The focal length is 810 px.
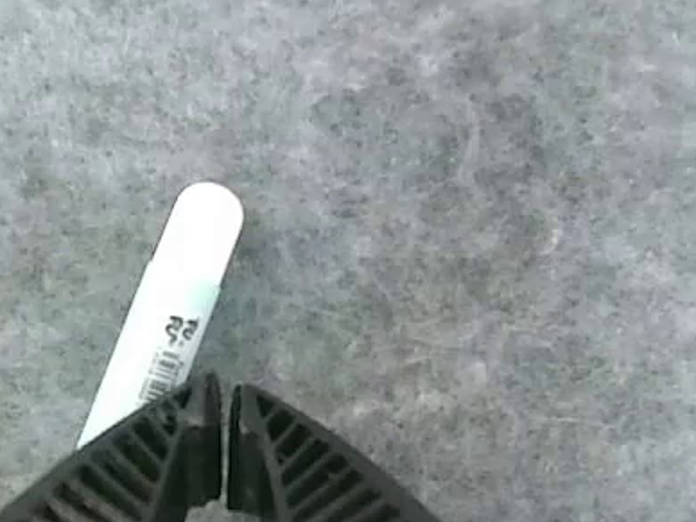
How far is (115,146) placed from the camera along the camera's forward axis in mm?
140

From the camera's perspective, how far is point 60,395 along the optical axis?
0.133 metres

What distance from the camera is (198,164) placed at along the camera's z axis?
0.462ft

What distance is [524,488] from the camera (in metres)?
0.140

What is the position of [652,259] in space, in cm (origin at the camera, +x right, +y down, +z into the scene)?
(5.3, 0.0, 14.8)

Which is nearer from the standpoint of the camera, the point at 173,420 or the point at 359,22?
the point at 173,420

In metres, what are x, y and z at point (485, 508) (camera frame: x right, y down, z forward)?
(0.023, 0.042, 0.139)

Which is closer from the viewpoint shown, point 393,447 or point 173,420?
point 173,420

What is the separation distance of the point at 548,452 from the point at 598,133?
0.188 ft

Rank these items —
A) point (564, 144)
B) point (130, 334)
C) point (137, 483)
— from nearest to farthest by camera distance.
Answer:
point (137, 483), point (130, 334), point (564, 144)

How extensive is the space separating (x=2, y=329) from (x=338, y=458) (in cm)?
6.4

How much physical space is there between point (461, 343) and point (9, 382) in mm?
77

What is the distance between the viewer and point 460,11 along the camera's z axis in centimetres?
14.9

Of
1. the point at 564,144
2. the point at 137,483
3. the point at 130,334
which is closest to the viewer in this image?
the point at 137,483

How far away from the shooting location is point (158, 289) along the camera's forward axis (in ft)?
0.419

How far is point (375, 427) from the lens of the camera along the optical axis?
0.138 meters

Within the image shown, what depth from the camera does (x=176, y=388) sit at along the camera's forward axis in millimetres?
122

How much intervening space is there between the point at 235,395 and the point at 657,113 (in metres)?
0.091

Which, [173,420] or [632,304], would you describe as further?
[632,304]

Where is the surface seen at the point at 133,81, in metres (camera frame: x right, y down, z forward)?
(-0.038, -0.032, 0.142)

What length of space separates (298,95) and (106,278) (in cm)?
4.7

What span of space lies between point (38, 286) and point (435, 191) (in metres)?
0.071

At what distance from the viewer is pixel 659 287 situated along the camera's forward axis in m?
0.147
